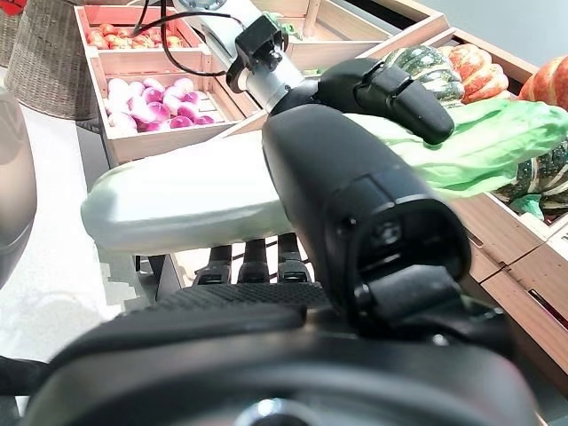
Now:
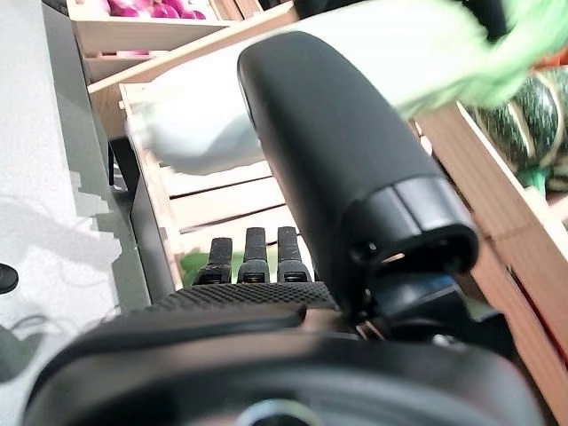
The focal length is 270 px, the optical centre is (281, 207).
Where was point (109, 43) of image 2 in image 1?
[138, 152]
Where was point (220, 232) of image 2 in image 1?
hidden
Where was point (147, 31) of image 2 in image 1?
[168, 139]
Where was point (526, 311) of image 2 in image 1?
[563, 333]
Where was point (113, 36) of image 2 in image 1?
[140, 146]
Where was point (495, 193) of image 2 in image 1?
[494, 222]
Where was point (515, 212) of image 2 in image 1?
[518, 237]
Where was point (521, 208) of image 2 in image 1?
[522, 232]
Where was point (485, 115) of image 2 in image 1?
hidden
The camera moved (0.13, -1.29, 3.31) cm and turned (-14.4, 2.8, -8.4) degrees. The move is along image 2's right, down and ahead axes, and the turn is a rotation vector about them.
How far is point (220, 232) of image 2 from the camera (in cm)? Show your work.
Match in image 1: hidden, so can't triangulate
Depth ~ 43.5 cm
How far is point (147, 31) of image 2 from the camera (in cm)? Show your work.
Match in image 1: (168, 139)
Lens distortion: small
Corrected for the turn = (168, 139) rotated by (14.4, -2.8, 8.4) degrees = (156, 38)
Disparity in x = 156 - 147 = 9 px, too small to triangulate
Depth ~ 45.2 cm
